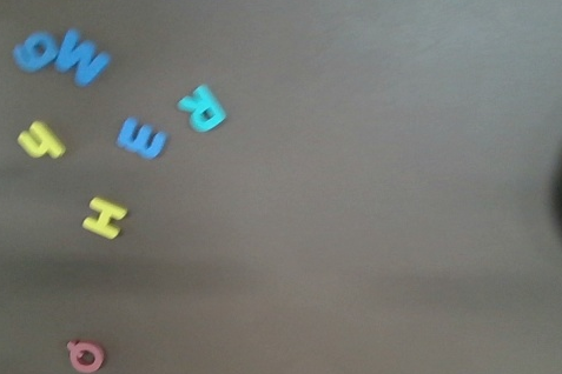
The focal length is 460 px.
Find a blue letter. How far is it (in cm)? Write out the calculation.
Position in the image: (73, 54)
Edge pixels: (61, 46), (98, 73)
Apparent size = √((98 − 61)² + (73 − 46)²) = 46 px
True size ≈ 3.5 cm
Depth = focal length × true size ÷ apparent size = 460 × 3.5 ÷ 46 = 35.0 cm
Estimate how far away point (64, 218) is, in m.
0.42
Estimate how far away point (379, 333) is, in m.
0.45
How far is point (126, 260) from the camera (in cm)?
42.8
